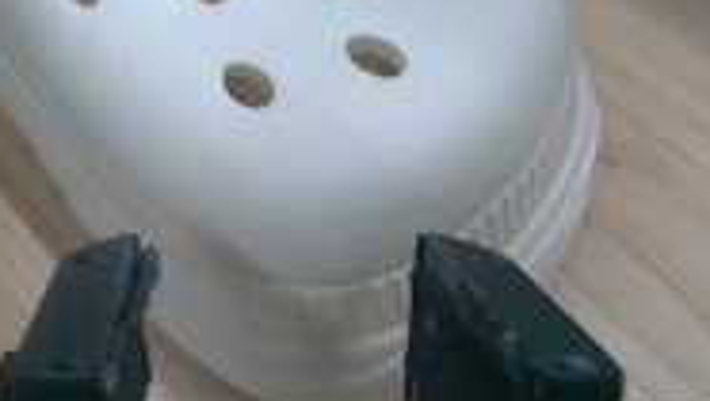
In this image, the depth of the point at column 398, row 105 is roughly 11cm.
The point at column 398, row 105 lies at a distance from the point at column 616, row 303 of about 9cm.
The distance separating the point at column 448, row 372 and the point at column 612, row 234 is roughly 10cm.
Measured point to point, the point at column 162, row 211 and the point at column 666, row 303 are 11cm apart.
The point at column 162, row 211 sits 12cm from the camera.
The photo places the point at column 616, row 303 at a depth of 17cm.
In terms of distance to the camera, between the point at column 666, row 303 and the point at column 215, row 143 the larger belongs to the point at column 666, row 303.
